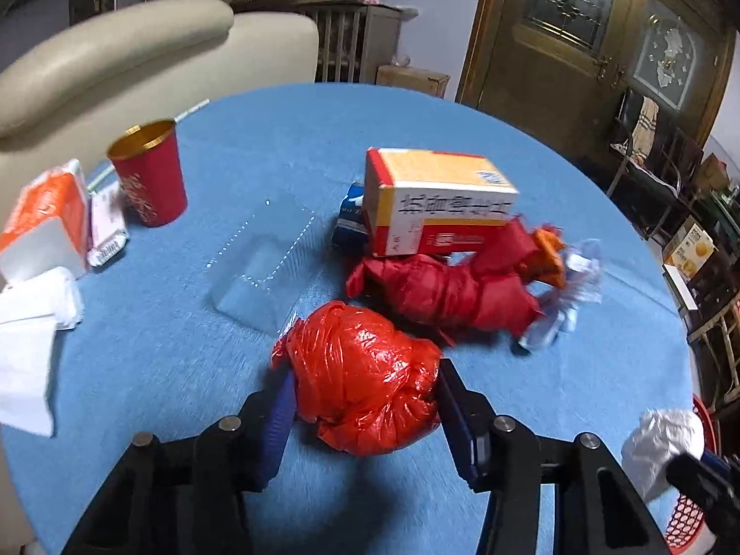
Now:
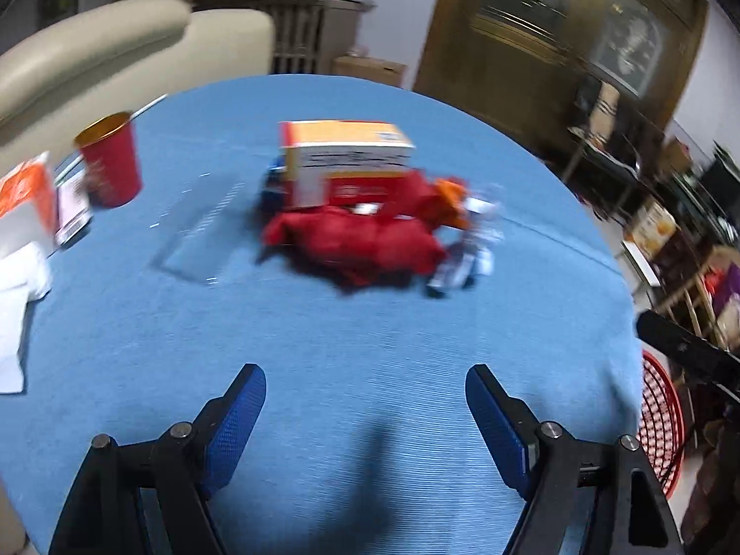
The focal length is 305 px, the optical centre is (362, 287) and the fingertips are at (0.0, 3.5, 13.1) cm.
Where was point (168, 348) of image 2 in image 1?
[226, 410]
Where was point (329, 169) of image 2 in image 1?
[426, 215]
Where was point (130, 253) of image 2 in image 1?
[176, 287]
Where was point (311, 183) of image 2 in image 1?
[404, 229]
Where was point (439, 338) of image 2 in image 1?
[522, 401]
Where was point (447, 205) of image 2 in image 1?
[549, 261]
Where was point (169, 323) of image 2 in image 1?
[227, 381]
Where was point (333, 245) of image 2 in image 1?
[428, 303]
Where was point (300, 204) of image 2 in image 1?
[389, 252]
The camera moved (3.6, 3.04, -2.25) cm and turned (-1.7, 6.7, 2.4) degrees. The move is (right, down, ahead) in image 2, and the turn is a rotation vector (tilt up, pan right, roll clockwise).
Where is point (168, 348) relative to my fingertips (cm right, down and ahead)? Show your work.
Match in image 1: (226, 410)
Lens distortion: too large to triangulate
Estimated depth ≈ 16.6 cm
Right of the camera ≈ -12.6 cm
Down from the camera ≈ 4.0 cm
Offset = (right, down, depth) - fingertips = (-12.6, 4.0, 16.6) - (0.0, 3.5, 13.1) = (-12.6, 0.5, 3.5) cm
Between the fingers? no
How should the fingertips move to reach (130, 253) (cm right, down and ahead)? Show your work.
Match in image 1: (176, 287)
Lens distortion: too large to triangulate
Estimated depth ≈ 20.4 cm
Right of the camera ≈ -19.9 cm
Down from the camera ≈ -2.9 cm
Offset = (right, down, depth) - fingertips = (-19.9, -2.9, 20.4) - (0.0, 3.5, 13.1) = (-19.9, -6.4, 7.3) cm
Between the fingers? no
